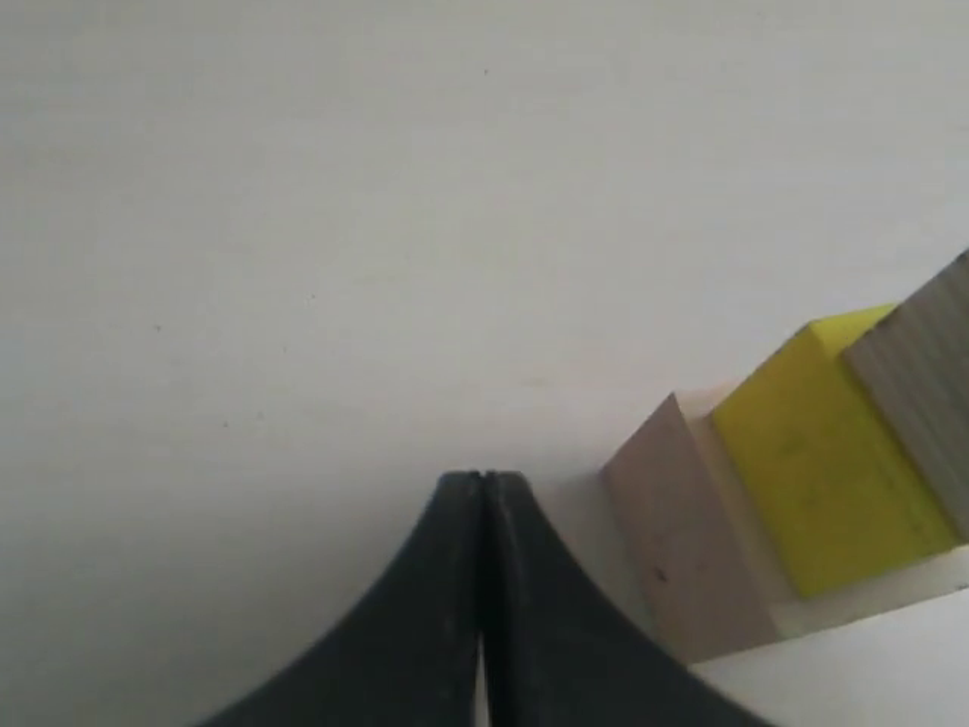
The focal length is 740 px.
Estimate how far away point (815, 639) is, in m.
0.292
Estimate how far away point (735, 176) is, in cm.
41.0
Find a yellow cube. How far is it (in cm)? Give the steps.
Position in the image: (850, 511)
Edge pixels: (795, 334), (863, 578)
Apparent size = sqrt((863 - 795)^2 + (578 - 334)^2) = 253 px
Real size ≈ 6.4 cm
Distance from the camera = focal length * real size / apparent size = 740 * 6.4 / 253 = 18.7 cm
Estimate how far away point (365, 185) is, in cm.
36.0
